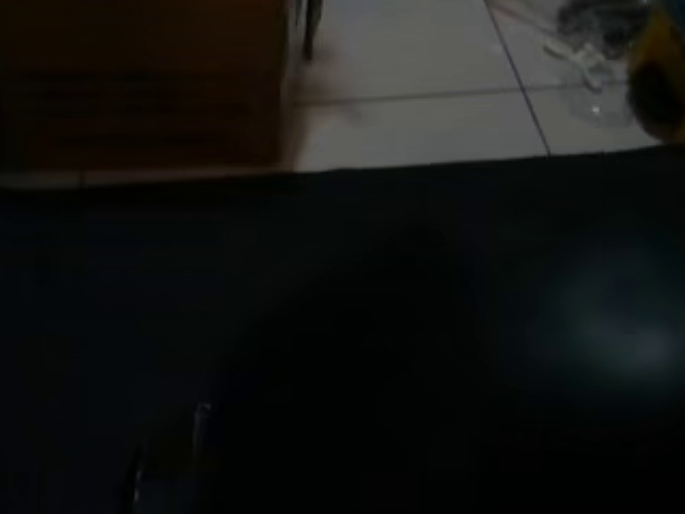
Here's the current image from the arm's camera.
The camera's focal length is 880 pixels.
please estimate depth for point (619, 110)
Roughly 1060 mm.
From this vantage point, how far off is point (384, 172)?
Estimated at 977 mm.
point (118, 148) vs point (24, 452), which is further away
Point (118, 148) is farther.
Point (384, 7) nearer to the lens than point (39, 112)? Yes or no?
no
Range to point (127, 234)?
Depth: 892 mm.
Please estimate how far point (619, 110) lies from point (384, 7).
roughly 310 mm
